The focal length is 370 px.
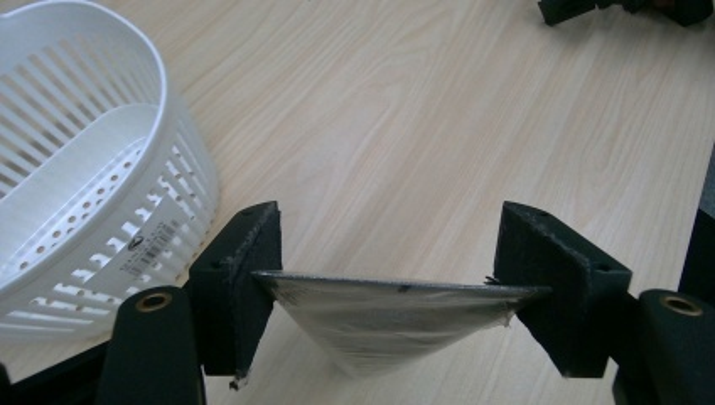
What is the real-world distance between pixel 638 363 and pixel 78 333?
229 mm

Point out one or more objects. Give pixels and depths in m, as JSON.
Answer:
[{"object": "basket", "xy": [80, 181], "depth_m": 0.239}]

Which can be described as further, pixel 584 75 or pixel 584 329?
pixel 584 75

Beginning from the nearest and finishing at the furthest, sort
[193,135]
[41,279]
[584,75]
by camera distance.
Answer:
[41,279] → [193,135] → [584,75]

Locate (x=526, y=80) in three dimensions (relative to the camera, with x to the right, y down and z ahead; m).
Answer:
(0.141, -0.102, 0.304)

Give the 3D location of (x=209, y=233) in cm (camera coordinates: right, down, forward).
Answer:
(-9.6, 2.0, 23.8)

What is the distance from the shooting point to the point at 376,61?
1.003 feet

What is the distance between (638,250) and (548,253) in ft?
0.731

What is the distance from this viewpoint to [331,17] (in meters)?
0.325

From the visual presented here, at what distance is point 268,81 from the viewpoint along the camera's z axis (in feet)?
0.960

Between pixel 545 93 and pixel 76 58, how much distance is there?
325 millimetres

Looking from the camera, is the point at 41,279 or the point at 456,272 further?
the point at 456,272

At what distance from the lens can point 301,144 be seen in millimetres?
269

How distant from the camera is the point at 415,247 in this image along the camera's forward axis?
0.789 ft

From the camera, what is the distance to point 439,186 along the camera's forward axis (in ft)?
0.851

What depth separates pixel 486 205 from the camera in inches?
10.04

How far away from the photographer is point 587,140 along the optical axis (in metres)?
0.281

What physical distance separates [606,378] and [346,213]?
0.603 ft
